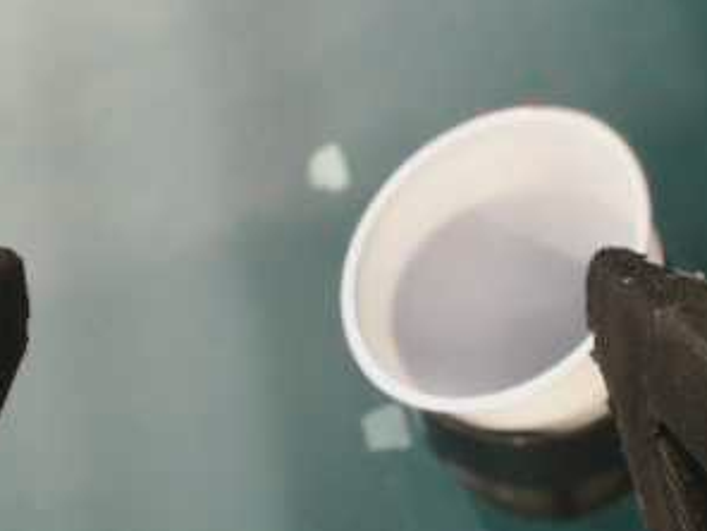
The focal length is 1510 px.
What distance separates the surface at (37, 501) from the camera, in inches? about 17.7 inches
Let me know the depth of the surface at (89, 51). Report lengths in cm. about 52.9 centimetres
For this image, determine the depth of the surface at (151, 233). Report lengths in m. about 0.487 metres
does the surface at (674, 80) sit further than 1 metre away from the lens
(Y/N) N
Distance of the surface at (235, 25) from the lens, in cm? about 52.1 centimetres
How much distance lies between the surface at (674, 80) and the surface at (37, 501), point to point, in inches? about 9.3 inches
